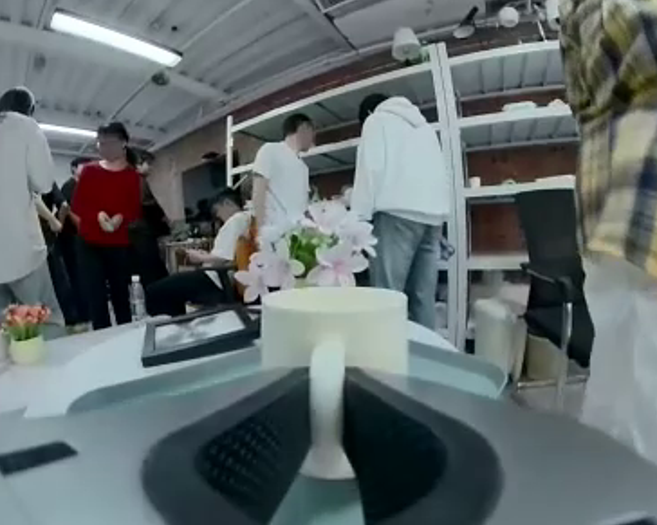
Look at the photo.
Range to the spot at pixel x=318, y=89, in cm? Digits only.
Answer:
278.5
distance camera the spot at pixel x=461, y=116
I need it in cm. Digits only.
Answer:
201.8
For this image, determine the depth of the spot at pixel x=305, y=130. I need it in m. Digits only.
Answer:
1.717
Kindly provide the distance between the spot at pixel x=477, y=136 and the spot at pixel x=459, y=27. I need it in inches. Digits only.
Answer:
32.8
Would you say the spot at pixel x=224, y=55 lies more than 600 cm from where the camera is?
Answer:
no
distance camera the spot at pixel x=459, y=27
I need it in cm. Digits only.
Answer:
145.4
